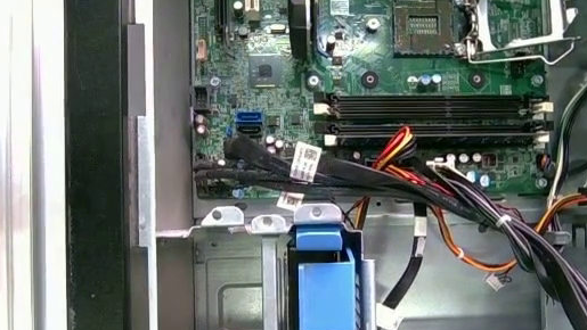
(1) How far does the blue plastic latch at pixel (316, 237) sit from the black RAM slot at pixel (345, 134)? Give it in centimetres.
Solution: Close to 13.9 cm.
